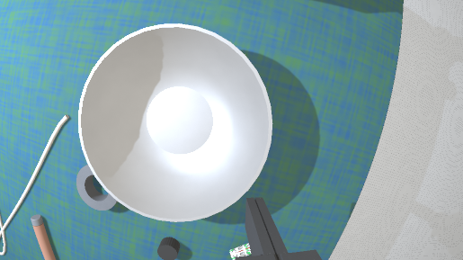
Check the distance from my fingertips to the bowl at (x=175, y=122). Reply in plain English. Answer: Straight-line range from the fingertips to the bowl at (x=175, y=122): 0.134 metres.
how much left or right till im lined up with the marker at (x=44, y=242)
Use a full sentence. Answer: The left-right offset of the marker at (x=44, y=242) with respect to the end effector is 0.276 metres to the left.
Okay so which is closer to the fingers, the cap at (x=168, y=248) or the roll of tape at (x=91, y=191)? Use a full sentence. Answer: For the cap at (x=168, y=248) versus the roll of tape at (x=91, y=191), the item nearer the tool tip is the cap.
Is the gripper going to be short of the marker at (x=44, y=242) even after moving 0.06 metres in the direction it points? Answer: yes
Given the wrist camera frame, should the end effector be moved up or down to point directly at the marker at (x=44, y=242)? Use a full sentence. Answer: To be aimed dead at the marker at (x=44, y=242), I should move in my camera view down.
left shift needed to align gripper with the spot at (x=25, y=186)? Answer: yes
